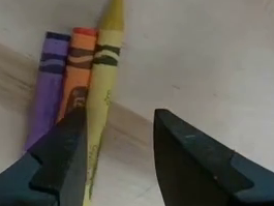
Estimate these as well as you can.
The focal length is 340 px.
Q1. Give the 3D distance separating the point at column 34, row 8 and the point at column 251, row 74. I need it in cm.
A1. 8.2 centimetres

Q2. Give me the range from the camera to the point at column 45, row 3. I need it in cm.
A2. 10.7 centimetres

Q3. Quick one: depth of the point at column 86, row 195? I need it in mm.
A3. 119 millimetres

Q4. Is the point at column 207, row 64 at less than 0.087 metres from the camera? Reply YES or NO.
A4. NO

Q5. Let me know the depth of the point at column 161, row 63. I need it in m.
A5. 0.120 metres

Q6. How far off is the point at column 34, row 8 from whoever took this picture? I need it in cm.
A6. 10.7 centimetres

